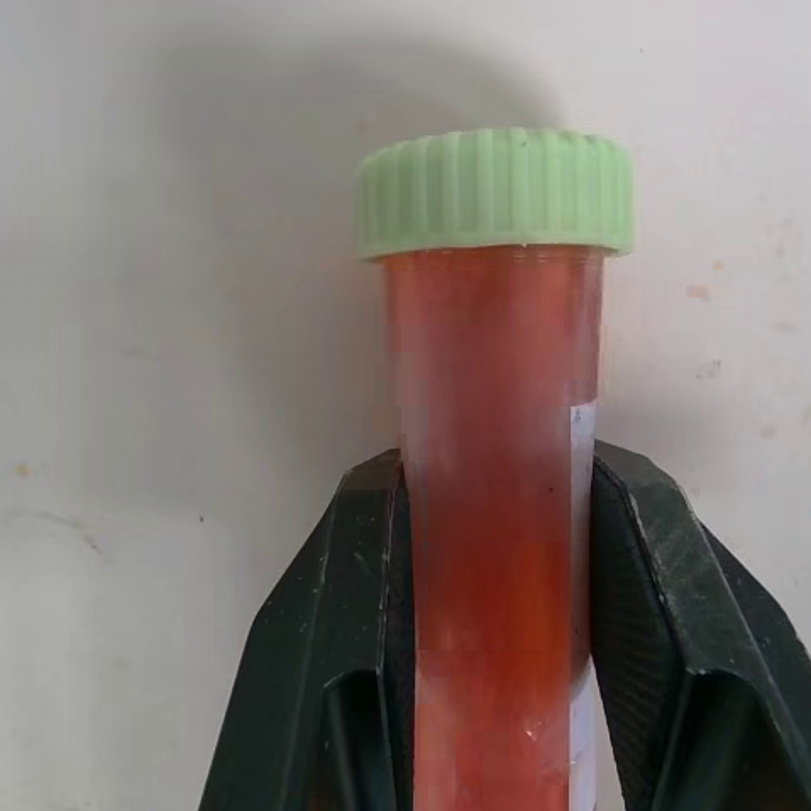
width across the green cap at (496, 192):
1.2 cm
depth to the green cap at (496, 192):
7.1 cm
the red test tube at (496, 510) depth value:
7.8 cm
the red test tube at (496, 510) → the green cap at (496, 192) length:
3.6 cm
